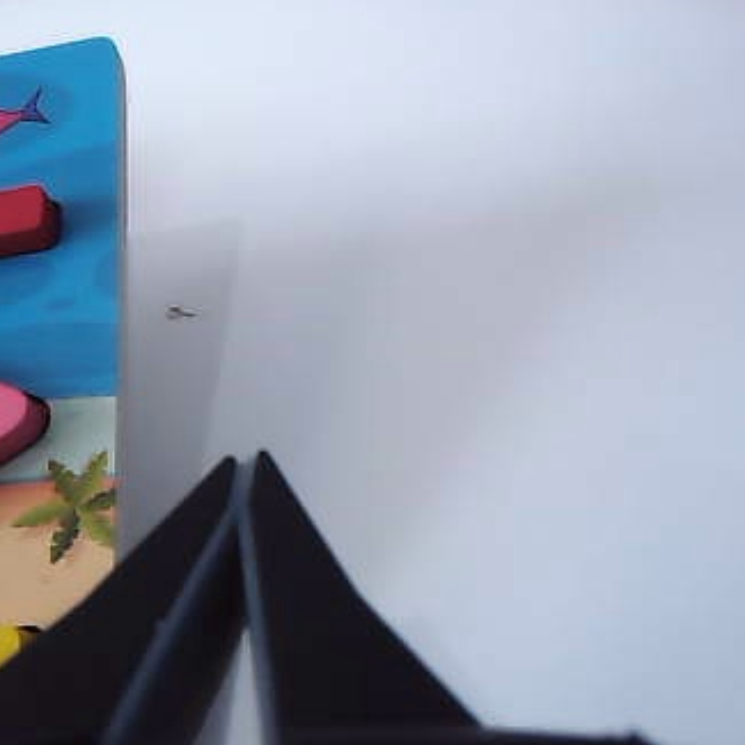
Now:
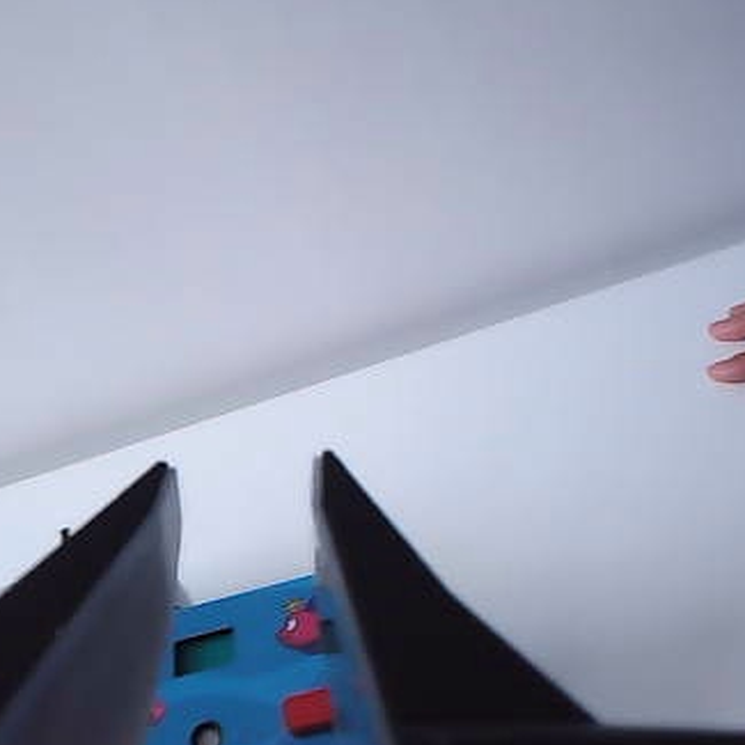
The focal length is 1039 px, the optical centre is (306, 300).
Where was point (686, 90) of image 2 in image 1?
out of view
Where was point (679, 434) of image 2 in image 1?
[565, 10]
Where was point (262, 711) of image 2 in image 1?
out of view
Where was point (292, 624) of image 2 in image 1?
out of view
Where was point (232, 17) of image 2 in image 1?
out of view
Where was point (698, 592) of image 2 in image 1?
[562, 171]
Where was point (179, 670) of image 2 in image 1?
out of view
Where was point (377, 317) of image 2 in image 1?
out of view
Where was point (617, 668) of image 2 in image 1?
[437, 253]
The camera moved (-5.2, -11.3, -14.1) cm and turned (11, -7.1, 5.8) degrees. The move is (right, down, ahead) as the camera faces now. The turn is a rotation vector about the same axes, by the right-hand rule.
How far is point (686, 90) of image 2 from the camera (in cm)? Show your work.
Same point in image 1: out of view, so can't triangulate
Depth by eye ≈ 65.5 cm
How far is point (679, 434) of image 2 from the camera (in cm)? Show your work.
Same point in image 1: (565, 10)
Lens distortion: small
Without the rotation = (565, 10) rotated by (-11, 7.1, -5.8) degrees = (673, 179)
Parallax in y = 179 − 434 = -255 px
Pixels from centre = 179 − 300 = -121 px
Depth = (focal length × move down − pixels from centre × move ahead) / parallax = (1039 × (-11.3) − (-121) × (-14.1)) / (-255) = (-11740.7 − 1706.1) / (-255) = -13446.8 / (-255) = 52.7 cm
